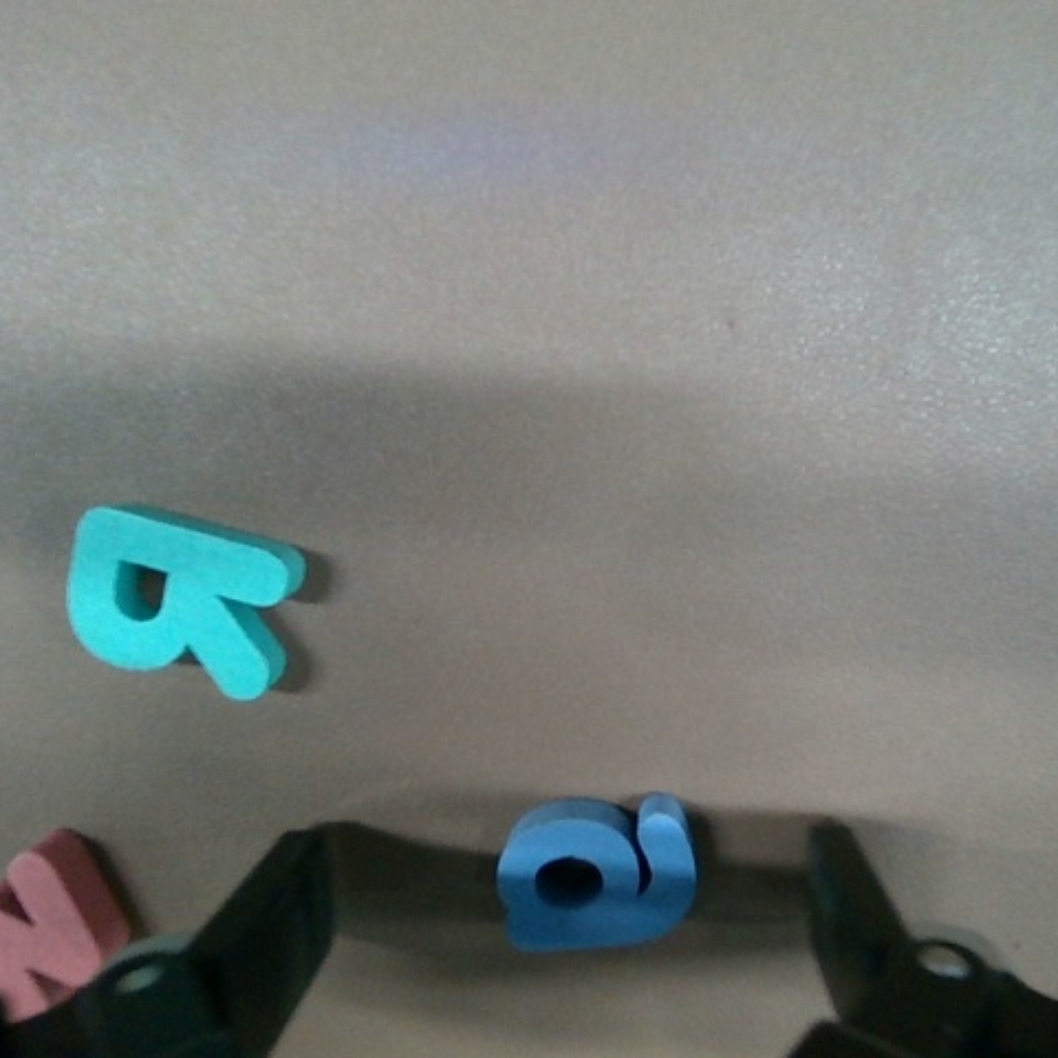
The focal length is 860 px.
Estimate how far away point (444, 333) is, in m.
0.136
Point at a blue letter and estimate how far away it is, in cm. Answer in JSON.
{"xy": [221, 571], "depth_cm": 13.6}
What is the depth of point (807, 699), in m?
0.144
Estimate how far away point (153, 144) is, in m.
0.132
